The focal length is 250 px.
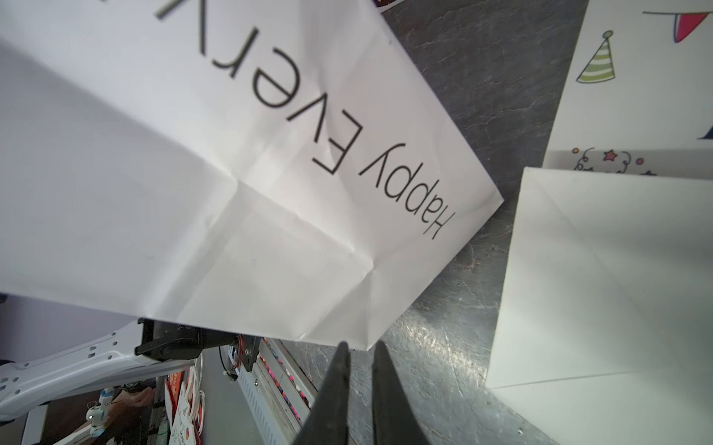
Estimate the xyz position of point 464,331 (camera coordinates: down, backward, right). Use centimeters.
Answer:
(8.0, -18.6, 7.9)

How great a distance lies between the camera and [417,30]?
26.0 centimetres

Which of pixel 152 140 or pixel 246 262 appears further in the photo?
pixel 246 262

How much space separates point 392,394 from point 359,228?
0.059 m

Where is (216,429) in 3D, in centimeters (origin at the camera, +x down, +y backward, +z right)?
(42.3, -53.0, -30.1)

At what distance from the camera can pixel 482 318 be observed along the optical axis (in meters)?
0.178

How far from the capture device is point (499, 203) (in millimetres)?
174

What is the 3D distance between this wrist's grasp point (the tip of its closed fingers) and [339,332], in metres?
0.065

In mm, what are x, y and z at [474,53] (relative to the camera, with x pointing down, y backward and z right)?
(-128, -210, 97)

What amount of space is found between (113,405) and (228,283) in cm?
134.4

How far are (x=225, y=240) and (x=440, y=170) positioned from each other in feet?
0.304

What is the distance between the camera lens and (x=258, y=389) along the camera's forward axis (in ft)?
1.359

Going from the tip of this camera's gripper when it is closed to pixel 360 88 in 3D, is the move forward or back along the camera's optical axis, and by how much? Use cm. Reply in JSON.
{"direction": "back", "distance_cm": 1.9}

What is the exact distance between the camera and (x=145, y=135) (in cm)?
6.4

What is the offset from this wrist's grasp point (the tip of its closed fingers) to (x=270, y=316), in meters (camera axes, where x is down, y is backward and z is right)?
(-0.003, -0.033, -0.046)

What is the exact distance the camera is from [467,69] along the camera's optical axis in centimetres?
21.3

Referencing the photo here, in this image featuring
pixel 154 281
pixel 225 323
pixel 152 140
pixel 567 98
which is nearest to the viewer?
pixel 152 140

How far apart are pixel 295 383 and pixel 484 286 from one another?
0.978 feet

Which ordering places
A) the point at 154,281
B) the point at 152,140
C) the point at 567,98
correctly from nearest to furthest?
1. the point at 152,140
2. the point at 154,281
3. the point at 567,98

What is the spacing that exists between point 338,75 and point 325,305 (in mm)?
105

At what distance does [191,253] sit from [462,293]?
0.583ft

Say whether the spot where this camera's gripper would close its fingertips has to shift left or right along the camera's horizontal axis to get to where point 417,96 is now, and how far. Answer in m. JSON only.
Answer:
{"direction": "right", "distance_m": 0.020}

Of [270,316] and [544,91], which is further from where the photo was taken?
[544,91]

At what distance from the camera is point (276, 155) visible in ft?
0.256

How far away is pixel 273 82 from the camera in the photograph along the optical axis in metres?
0.066

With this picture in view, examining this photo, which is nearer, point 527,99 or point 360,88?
point 360,88

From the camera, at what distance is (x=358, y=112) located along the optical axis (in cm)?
8.0
